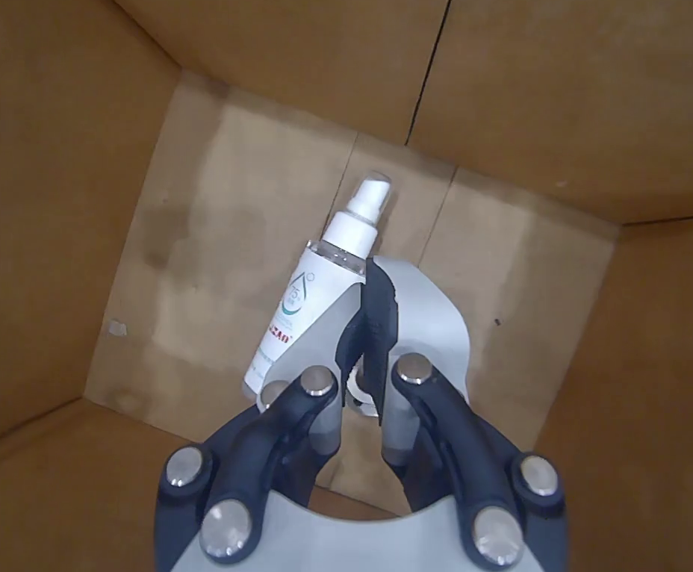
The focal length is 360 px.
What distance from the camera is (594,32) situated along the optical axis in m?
0.077

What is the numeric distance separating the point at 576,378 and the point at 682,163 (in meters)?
0.133

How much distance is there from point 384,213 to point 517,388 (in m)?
0.137

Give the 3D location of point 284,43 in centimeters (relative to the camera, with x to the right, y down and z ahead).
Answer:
(-2.5, -9.6, 14.0)

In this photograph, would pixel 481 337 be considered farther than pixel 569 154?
Yes

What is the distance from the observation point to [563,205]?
20.3cm

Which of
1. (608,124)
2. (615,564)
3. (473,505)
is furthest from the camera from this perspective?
(615,564)

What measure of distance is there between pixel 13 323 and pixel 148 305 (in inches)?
2.71

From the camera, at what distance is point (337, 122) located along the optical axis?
0.210 meters

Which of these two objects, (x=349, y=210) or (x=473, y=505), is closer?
(x=473, y=505)

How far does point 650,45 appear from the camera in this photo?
0.242ft

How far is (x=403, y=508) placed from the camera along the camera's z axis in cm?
22.7

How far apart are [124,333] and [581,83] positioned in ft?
0.869

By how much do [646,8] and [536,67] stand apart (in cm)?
3.4

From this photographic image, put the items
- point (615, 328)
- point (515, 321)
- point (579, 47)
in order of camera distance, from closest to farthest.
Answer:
point (579, 47) → point (615, 328) → point (515, 321)

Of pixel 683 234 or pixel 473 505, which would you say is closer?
pixel 473 505

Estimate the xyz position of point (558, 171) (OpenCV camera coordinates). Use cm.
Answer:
(9.9, -5.4, 16.0)

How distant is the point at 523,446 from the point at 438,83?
0.213 m

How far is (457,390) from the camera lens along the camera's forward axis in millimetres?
82

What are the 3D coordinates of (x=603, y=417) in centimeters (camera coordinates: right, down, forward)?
(12.9, 6.7, 16.8)

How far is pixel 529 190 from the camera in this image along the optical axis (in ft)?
0.667

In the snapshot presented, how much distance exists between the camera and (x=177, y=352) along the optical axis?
0.757ft

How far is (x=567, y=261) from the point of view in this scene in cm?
20.5
